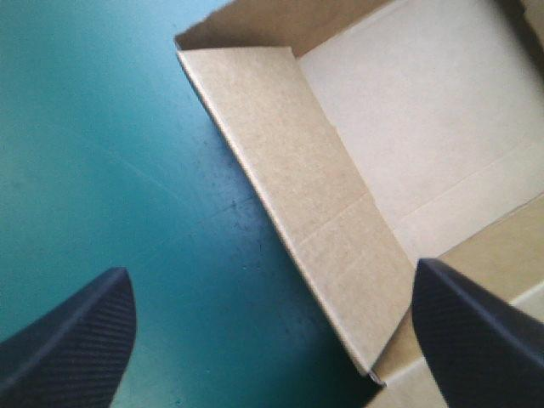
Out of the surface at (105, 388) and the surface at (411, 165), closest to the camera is the surface at (105, 388).
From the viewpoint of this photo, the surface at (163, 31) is thirteen inches away.
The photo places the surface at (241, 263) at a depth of twelve inches.
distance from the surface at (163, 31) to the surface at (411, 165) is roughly eight inches
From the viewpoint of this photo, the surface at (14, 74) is thirteen inches away.
